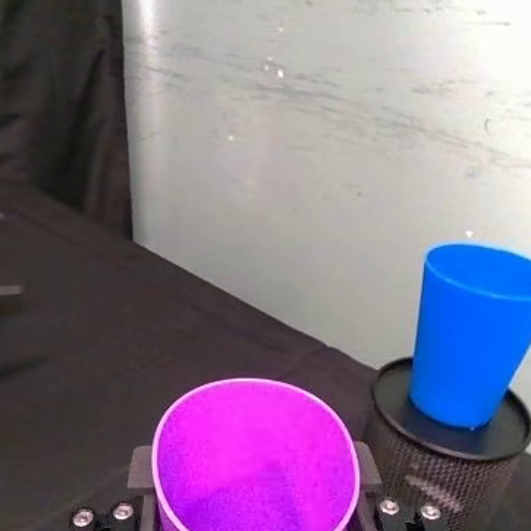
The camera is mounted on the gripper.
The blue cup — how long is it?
approx. 9.5 cm
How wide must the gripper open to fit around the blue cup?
approx. 5.2 cm
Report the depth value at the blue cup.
approx. 25.7 cm
